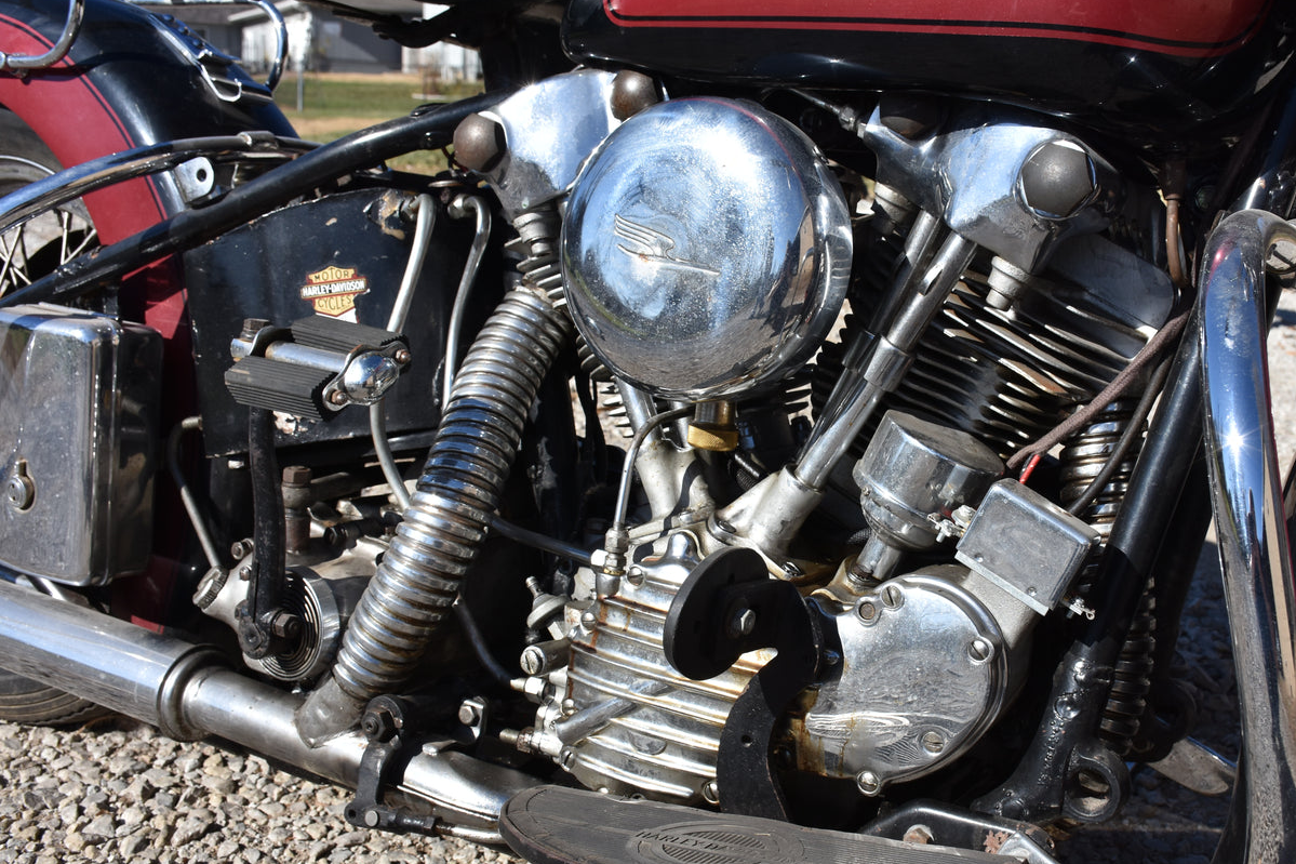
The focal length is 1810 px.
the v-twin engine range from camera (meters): 1.2
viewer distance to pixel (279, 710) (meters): 1.4
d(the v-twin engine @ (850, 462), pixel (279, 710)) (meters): 0.5
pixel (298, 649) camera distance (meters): 1.4
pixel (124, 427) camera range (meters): 1.4
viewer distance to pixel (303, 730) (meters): 1.3
